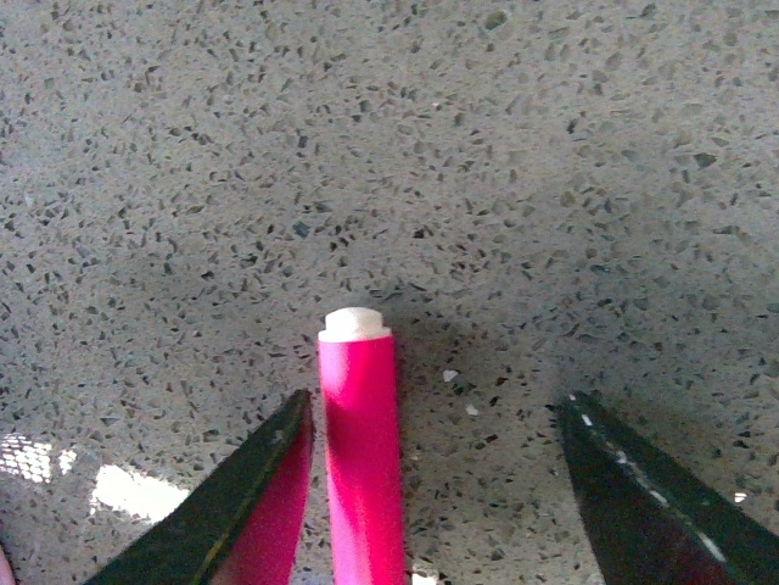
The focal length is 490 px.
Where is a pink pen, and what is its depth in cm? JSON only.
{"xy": [356, 341], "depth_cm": 9.8}
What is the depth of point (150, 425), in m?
0.12
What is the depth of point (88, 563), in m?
0.13
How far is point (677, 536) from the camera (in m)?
0.06
